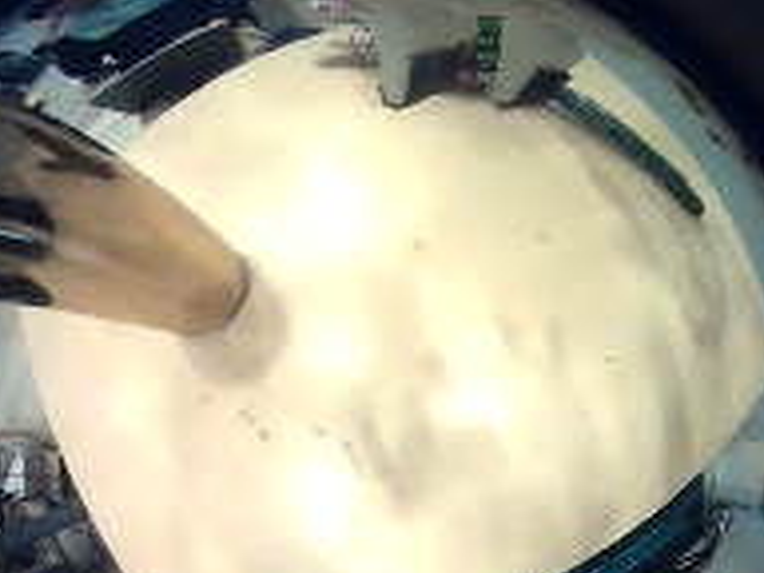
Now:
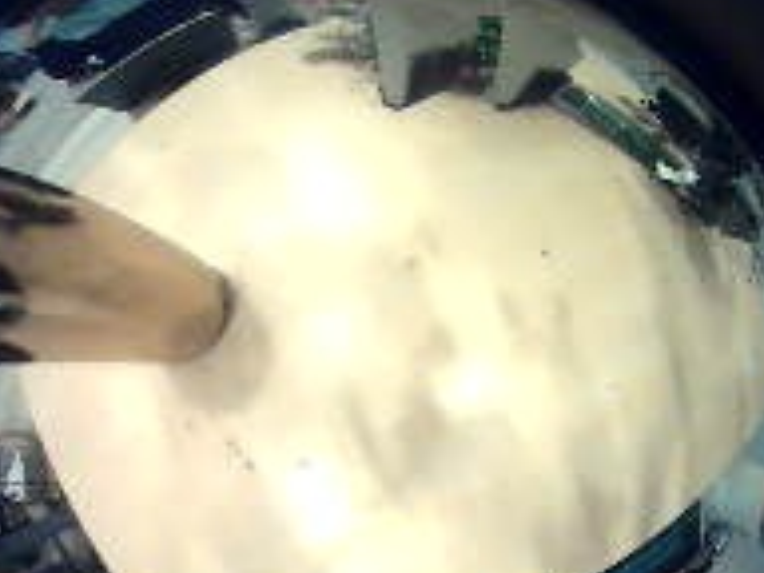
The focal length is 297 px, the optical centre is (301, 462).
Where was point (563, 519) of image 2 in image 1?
[567, 493]
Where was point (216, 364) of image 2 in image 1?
[232, 338]
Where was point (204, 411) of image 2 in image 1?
[218, 384]
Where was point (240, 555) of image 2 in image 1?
[249, 532]
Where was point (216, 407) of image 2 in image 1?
[230, 381]
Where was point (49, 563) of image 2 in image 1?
[47, 564]
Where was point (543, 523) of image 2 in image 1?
[548, 496]
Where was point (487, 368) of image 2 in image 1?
[490, 344]
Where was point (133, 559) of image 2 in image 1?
[138, 541]
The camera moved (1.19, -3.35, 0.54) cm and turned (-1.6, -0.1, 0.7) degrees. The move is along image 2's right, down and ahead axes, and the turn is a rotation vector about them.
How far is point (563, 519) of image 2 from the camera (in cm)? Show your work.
Match in image 1: (567, 493)
Lens distortion: too large to triangulate
Estimated depth ≈ 22.0 cm
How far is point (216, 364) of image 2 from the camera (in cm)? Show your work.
Match in image 1: (232, 338)
Lens distortion: small
With the camera's turn undone = (232, 338) rotated by (1.6, 0.1, -0.7) degrees = (230, 329)
Parallax in y = 329 - 364 = -35 px
Pixels from centre = 329 - 462 = -133 px
Depth = (focal length · move down - pixels from centre · move ahead) / parallax = (297 · (-3.35) - (-133) · 0.54) / (-35) = (-994.95 - (-71.82)) / (-35) = -923.13 / (-35) = 26.4 cm
